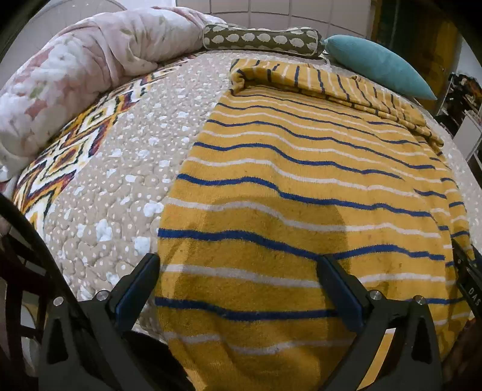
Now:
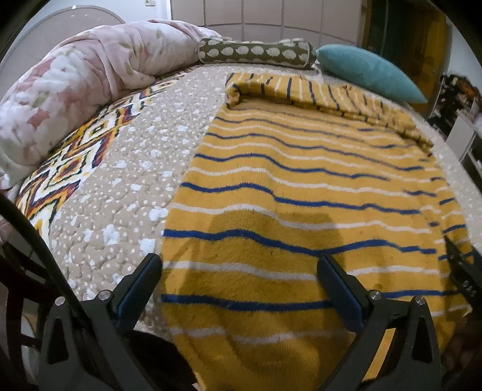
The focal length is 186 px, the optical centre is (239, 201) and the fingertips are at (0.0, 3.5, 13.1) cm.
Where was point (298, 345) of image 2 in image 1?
[297, 354]
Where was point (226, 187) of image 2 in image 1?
[226, 180]
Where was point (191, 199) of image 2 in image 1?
[188, 193]
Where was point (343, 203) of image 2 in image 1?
[353, 201]
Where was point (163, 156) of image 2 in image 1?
[161, 144]
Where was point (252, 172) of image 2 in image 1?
[256, 164]
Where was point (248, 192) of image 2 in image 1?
[251, 188]
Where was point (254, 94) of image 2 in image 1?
[260, 80]
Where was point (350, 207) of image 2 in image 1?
[360, 207]
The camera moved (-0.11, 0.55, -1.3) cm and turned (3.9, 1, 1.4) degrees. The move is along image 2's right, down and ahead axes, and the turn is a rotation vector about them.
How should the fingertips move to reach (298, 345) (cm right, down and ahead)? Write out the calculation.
Match in image 1: (297, 354)
Lens distortion: too large to triangulate
Depth: about 8.0 cm
Right of the camera: about 3.4 cm
Down from the camera: about 8.4 cm
Offset = (right, down, depth) - fingertips = (3.4, 8.4, 8.0) - (0.0, 3.5, 13.1) = (3.4, 4.9, -5.1) cm
Between the fingers? no
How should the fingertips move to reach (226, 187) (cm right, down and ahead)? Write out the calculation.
Match in image 1: (226, 180)
Lens distortion: small
With the camera's turn undone = (226, 180) rotated by (-3.9, -1, -1.4) degrees = (222, 193)
Parallax in y = 193 - 187 = 6 px, too small to triangulate
Depth: about 14.5 cm
Right of the camera = (x - centre x) * depth / focal length = (226 - 239) * 14.5 / 186 = -1.0 cm
Down from the camera = (y - centre y) * depth / focal length = (187 - 201) * 14.5 / 186 = -1.1 cm
Offset = (right, down, depth) - fingertips = (-1.0, -1.1, 14.5) - (0.0, 3.5, 13.1) = (-1.0, -4.6, 1.4) cm
Between the fingers? no
